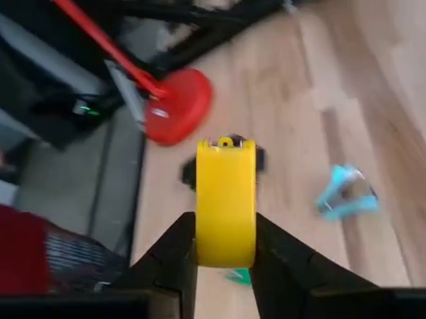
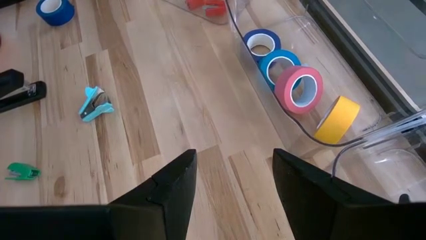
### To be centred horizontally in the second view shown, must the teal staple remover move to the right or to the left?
Right

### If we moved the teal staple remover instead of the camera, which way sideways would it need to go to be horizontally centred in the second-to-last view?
Left

